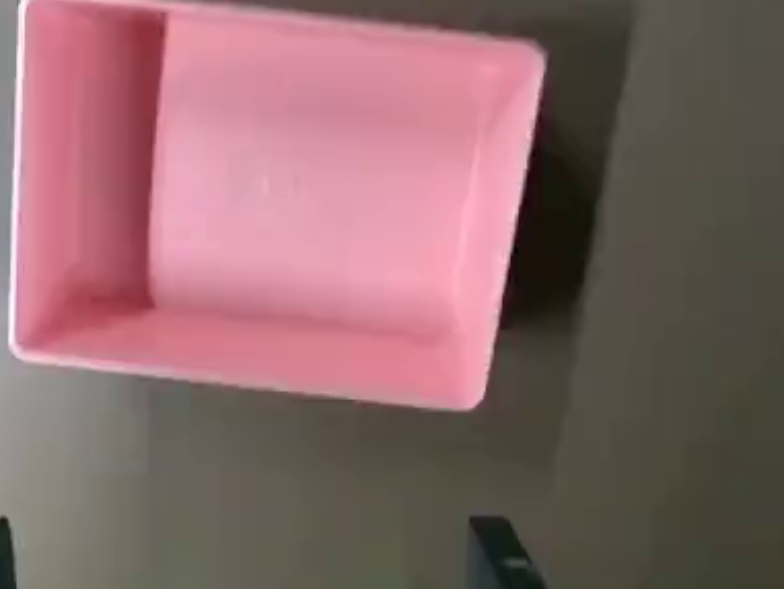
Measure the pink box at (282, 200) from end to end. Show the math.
Real size ≈ 32.2 cm
Opposite edges: (14, 169), (513, 227)
Size in pixels = √((513 - 14)² + (227 - 169)²) = 502 px
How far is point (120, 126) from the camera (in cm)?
59.2
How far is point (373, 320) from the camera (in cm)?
62.5
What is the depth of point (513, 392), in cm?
63.9
